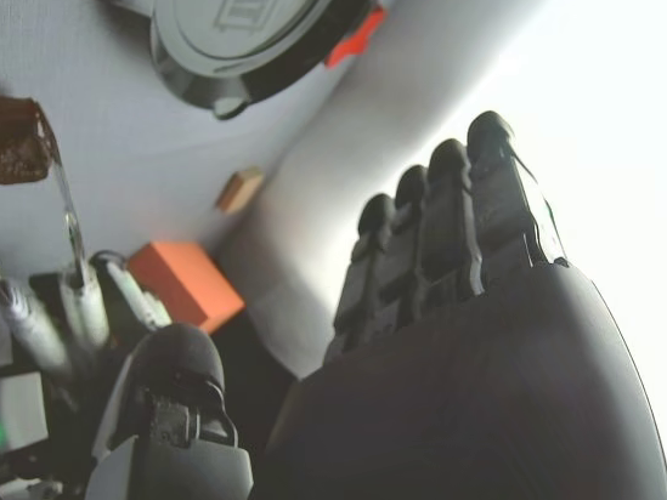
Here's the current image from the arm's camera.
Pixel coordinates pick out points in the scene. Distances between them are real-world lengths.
What distance separates the point at (275, 58) from the point at (192, 79)? Answer in a sentence.
The distance is about 2.8 inches.

The point at (297, 341) closer than 57 inches to the lens?
yes

How far off is the point at (621, 22) from the point at (560, 3)? Tell me briefly.
About 1.9 inches.

Which of the point at (621, 22) and the point at (411, 28) is at the front, depth-wise? Answer in a sentence.
The point at (621, 22) is closer.

Which is at less depth: the point at (275, 58) or the point at (192, 79)? Answer in a sentence.
It looks like the point at (192, 79) is nearer.

How far is it from the point at (411, 28) over to the point at (575, 52)? Tell me briefly.
roughly 5.5 inches

